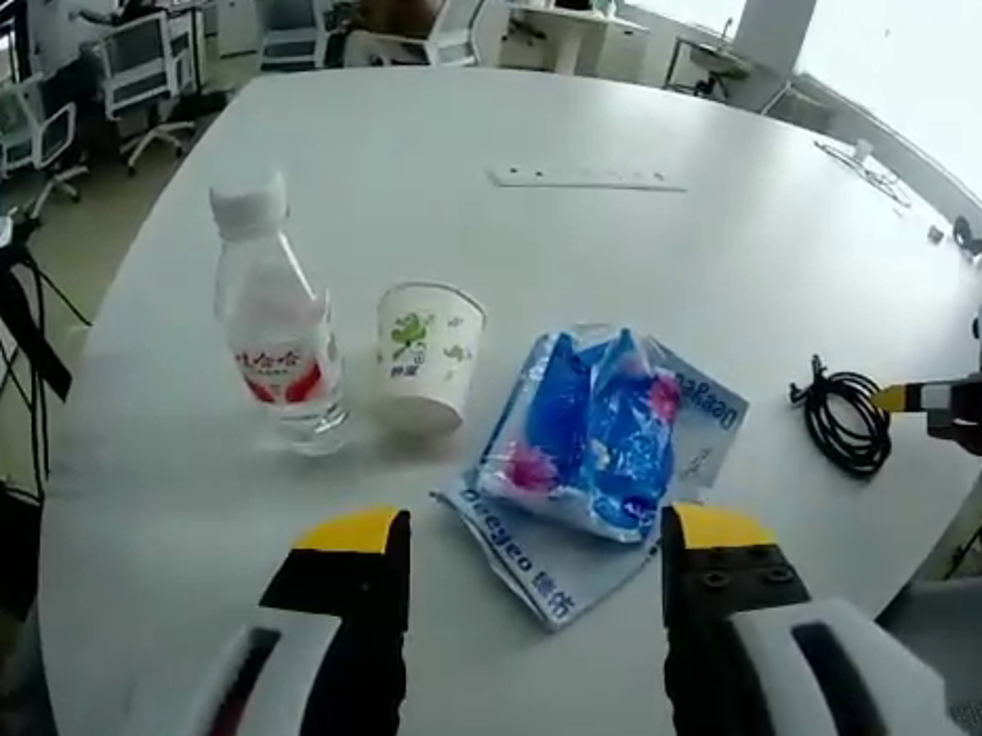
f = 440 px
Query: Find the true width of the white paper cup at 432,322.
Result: 2.3 inches
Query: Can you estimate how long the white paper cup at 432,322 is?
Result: 3.7 inches
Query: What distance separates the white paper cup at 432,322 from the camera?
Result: 10.1 inches
